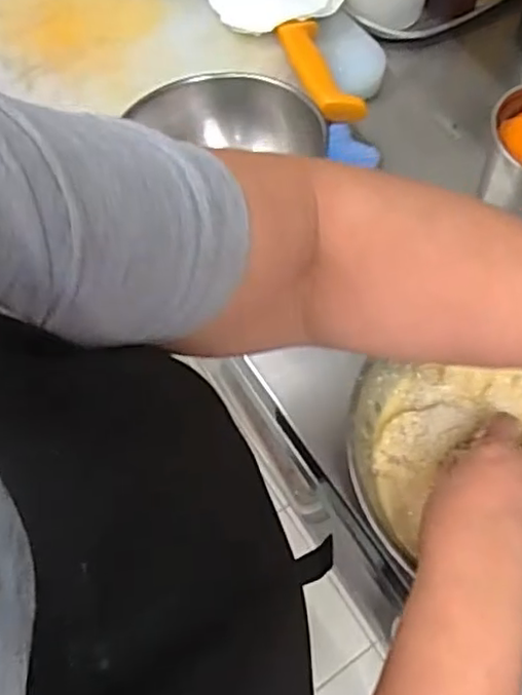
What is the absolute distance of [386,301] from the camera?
0.300 metres

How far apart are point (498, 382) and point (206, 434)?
10.36 inches

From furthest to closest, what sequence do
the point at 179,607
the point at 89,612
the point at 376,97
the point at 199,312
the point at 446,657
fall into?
1. the point at 376,97
2. the point at 446,657
3. the point at 199,312
4. the point at 179,607
5. the point at 89,612

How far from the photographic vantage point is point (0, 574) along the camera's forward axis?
0.183 metres

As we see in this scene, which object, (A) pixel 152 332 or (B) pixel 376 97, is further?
(B) pixel 376 97

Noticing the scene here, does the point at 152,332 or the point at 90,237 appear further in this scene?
the point at 152,332

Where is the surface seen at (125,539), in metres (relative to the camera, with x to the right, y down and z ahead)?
(-0.042, 0.062, 0.221)

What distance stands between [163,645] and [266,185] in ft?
0.614

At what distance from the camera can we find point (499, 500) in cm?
33.8

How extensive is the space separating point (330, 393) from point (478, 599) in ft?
0.968

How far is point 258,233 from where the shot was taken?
29.6 cm

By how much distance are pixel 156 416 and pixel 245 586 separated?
0.272 feet

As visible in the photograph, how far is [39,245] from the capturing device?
7.90 inches

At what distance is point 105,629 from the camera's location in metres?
0.209

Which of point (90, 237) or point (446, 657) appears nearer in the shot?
point (90, 237)

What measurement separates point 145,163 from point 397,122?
0.473 metres

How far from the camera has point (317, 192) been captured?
295mm

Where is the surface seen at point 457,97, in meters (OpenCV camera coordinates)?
(0.201, -0.256, 0.636)

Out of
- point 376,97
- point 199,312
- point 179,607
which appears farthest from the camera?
point 376,97

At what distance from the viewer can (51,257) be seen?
0.669 ft

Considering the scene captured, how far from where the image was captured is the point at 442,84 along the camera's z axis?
646 millimetres

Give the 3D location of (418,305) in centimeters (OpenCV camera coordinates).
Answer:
(7.3, -2.0, 29.3)

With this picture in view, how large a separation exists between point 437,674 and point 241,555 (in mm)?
115
